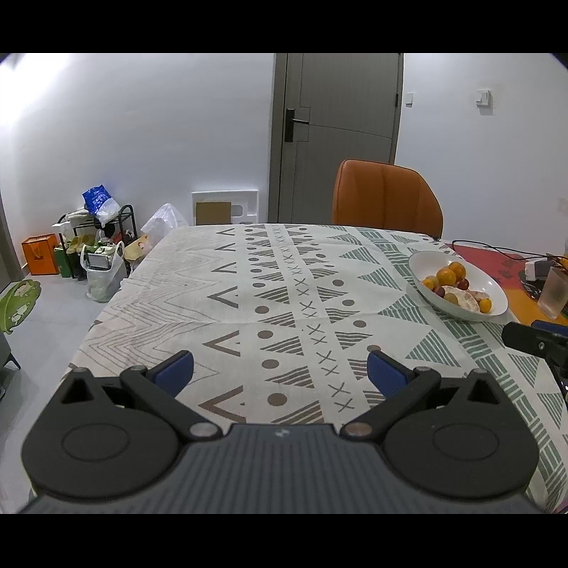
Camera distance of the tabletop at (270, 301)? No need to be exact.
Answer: 37 cm
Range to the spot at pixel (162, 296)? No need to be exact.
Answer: 36 cm
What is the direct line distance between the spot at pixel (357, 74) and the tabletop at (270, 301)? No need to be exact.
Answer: 181 cm
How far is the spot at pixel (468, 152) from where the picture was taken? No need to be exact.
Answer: 92 cm
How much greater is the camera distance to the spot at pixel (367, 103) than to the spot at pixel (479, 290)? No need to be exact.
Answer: 100 cm
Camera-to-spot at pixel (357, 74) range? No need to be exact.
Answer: 128 cm
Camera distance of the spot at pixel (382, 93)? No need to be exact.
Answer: 136 cm
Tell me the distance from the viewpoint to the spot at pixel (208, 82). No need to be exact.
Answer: 125 cm
